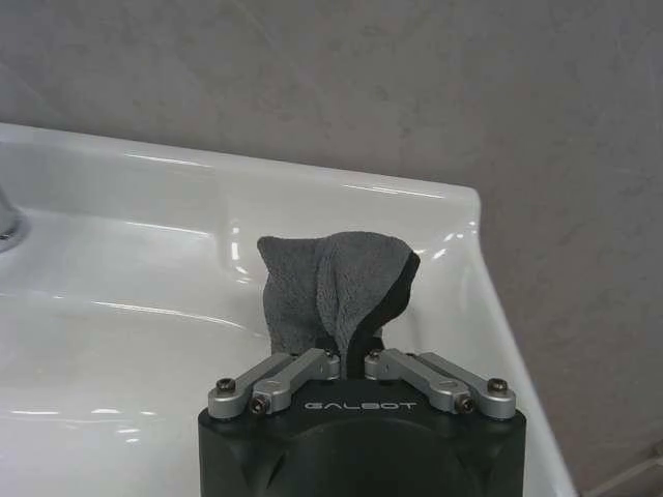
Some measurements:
- less depth (the surface at (94,234) vs the surface at (281,41)): surface at (281,41)
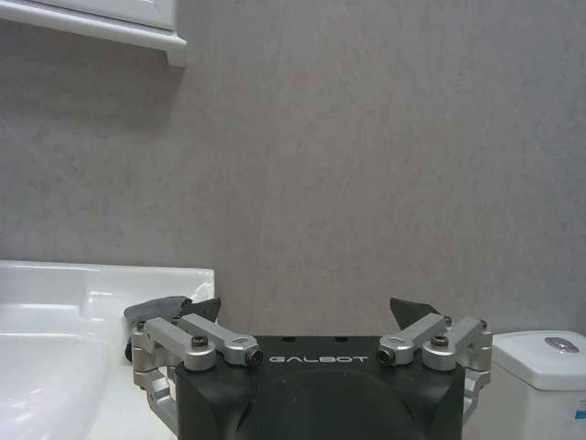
- less depth (the surface at (479,291) vs the surface at (122,275)): surface at (122,275)
